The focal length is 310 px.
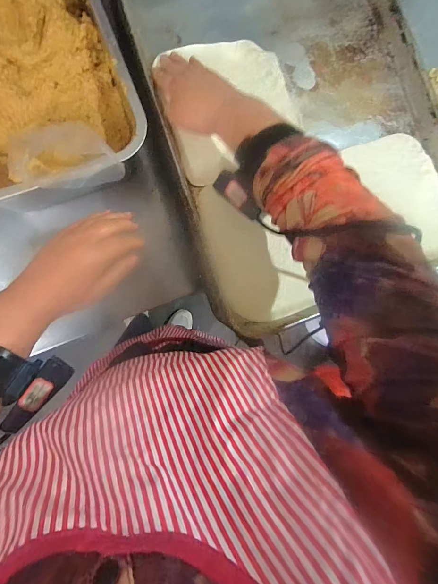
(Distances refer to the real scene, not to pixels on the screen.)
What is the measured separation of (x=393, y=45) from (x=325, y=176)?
1.248 feet

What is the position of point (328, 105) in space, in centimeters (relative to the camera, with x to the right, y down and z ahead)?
(16.3, -28.3, 42.8)

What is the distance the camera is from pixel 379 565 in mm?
150

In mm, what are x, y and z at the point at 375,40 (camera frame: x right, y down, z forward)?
(246, -398, 438)

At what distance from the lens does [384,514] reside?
6.37 inches

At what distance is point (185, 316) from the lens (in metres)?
1.30

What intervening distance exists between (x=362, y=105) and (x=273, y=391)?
0.44 m

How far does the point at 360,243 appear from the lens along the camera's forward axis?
249 millimetres

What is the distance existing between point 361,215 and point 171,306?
1.08m

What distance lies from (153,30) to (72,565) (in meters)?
0.54

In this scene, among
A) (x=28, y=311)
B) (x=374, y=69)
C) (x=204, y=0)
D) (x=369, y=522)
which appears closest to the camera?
(x=369, y=522)

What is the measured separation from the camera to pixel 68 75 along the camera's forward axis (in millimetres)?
365

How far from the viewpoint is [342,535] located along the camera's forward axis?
16.0cm

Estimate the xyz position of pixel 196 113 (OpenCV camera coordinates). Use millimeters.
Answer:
(-25, -200, 311)

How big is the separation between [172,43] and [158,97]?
4.29 inches

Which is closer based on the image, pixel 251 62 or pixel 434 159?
pixel 251 62

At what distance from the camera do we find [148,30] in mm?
371

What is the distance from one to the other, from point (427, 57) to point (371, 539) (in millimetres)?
964

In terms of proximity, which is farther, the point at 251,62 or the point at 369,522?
the point at 251,62

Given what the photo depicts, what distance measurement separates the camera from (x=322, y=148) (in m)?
0.27

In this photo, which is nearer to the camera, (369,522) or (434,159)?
(369,522)

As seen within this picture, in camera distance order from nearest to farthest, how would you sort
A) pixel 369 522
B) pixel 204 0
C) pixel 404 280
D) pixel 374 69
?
1. pixel 369 522
2. pixel 404 280
3. pixel 204 0
4. pixel 374 69

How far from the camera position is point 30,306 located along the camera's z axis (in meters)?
0.28
